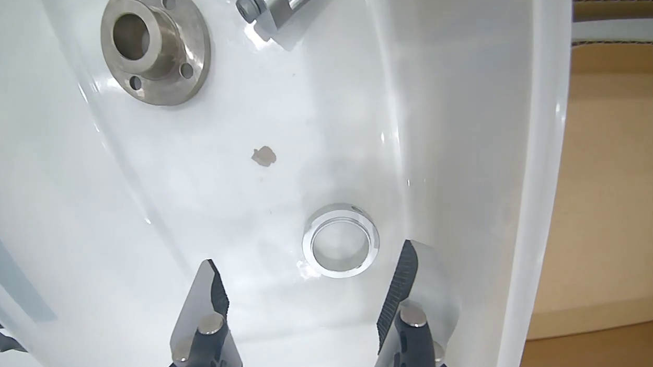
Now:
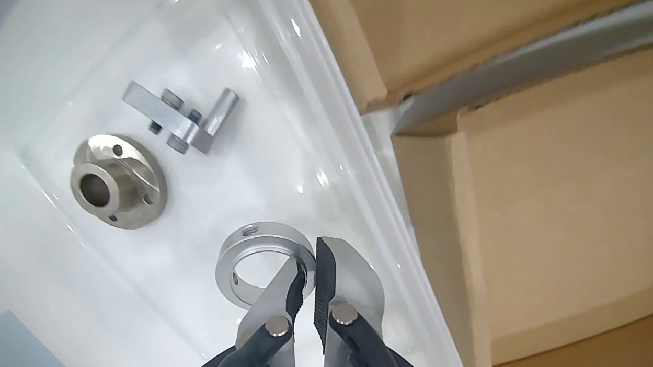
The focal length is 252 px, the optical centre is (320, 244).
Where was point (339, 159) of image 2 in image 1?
[414, 87]
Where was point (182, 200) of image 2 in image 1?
[221, 88]
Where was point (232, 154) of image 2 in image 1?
[298, 48]
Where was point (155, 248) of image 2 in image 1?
[172, 140]
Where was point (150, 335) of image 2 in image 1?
[139, 243]
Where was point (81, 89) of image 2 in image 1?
out of view
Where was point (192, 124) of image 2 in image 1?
out of view
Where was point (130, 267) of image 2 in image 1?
[136, 157]
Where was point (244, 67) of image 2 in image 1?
out of view
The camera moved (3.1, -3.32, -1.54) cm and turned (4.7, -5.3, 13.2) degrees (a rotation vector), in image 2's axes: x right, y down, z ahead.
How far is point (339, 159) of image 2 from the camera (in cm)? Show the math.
In image 1: (414, 87)
Lens distortion: too large to triangulate
Depth ≈ 14.3 cm
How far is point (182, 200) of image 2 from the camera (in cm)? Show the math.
In image 1: (221, 88)
Lens distortion: too large to triangulate
Depth ≈ 16.0 cm
